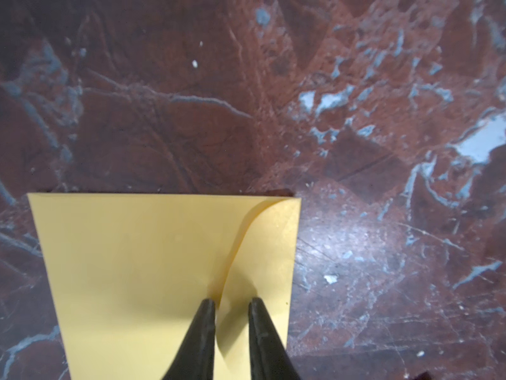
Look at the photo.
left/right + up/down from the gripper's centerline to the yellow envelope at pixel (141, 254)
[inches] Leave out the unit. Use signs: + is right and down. [-1.5, -0.9]
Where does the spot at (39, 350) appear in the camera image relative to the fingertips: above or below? below
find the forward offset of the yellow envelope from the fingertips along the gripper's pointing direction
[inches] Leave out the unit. 0.3
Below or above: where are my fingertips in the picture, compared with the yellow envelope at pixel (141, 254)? below
